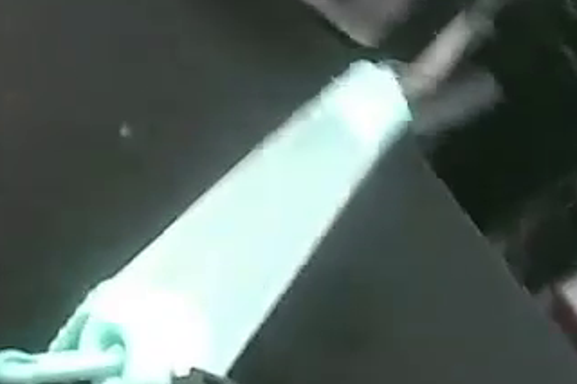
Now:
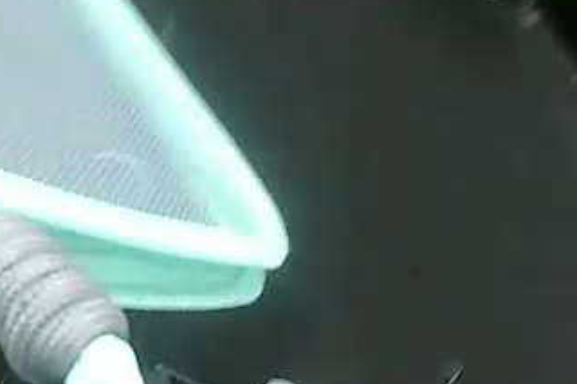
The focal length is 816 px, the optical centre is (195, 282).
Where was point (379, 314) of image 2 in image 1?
[333, 377]
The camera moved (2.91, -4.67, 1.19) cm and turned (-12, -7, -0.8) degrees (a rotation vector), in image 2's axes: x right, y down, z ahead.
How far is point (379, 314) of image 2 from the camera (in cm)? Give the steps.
Match in image 1: (333, 377)
Lens distortion: small
Corrected for the turn = (333, 377) rotated by (12, 7, 0.8) degrees = (438, 208)
Shift in y = 208 - 314 = -106 px
Pixels from centre = 208 - 282 = -74 px
Depth = (focal length · move down - pixels from centre · move ahead) / shift = (816 · (-4.67) - (-74) · 1.19) / (-106) = (-3810.72 - (-88.06)) / (-106) = -3722.66 / (-106) = 35.1 cm
